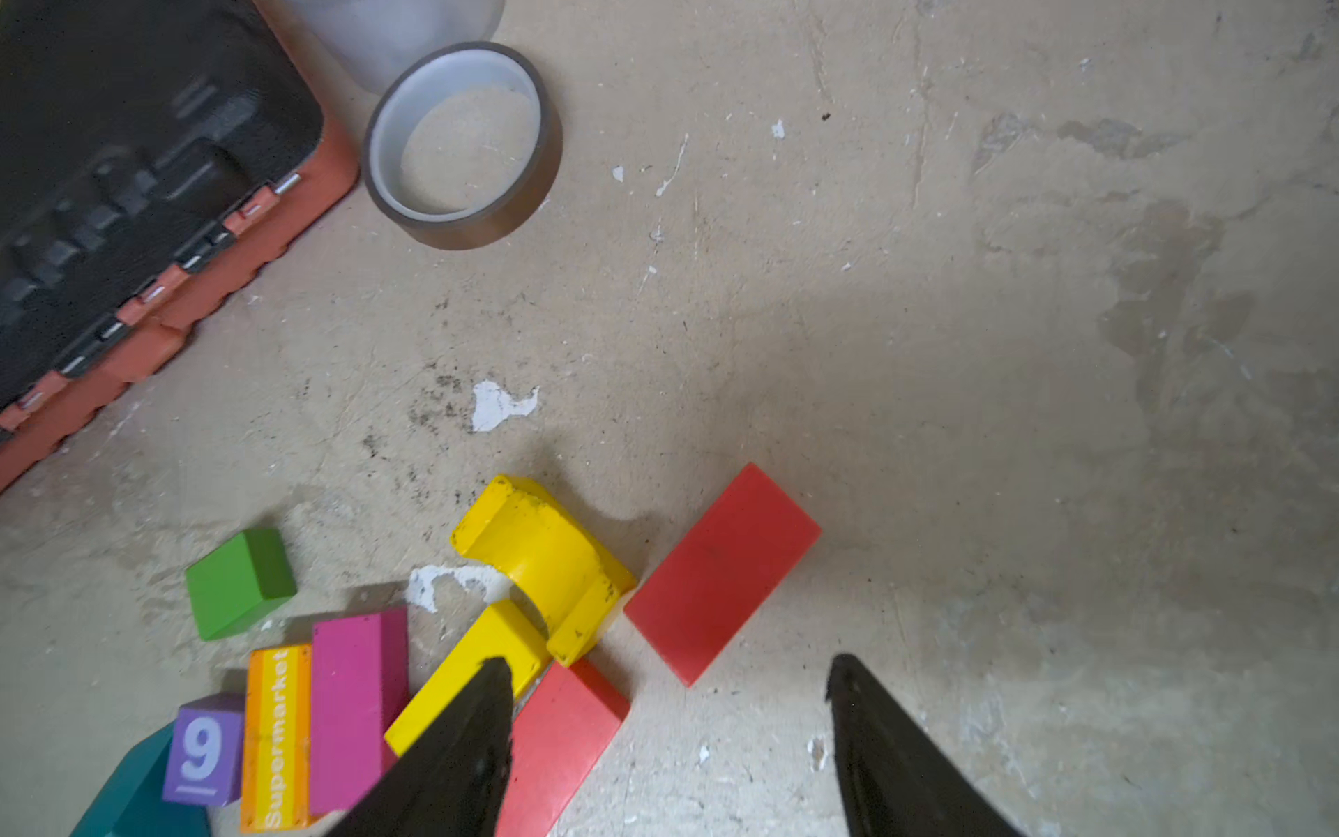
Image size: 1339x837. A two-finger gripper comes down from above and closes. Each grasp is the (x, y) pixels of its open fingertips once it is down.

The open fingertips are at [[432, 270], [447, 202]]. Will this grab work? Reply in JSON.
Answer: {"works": true}

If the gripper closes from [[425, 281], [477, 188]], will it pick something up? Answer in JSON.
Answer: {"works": true}

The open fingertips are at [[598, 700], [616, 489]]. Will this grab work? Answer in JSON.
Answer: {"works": true}

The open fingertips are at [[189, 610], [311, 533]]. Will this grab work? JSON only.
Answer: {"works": true}

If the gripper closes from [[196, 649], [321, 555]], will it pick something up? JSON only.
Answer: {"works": true}

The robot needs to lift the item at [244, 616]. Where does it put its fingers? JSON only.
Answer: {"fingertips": [[180, 603], [331, 557]]}

